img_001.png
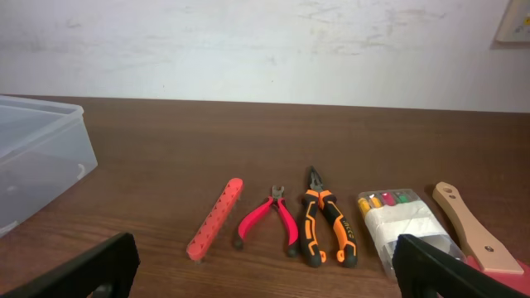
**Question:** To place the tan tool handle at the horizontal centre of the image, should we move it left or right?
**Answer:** Left.

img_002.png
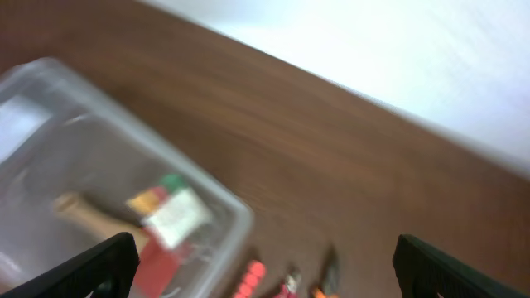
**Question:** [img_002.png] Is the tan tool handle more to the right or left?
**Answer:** Left.

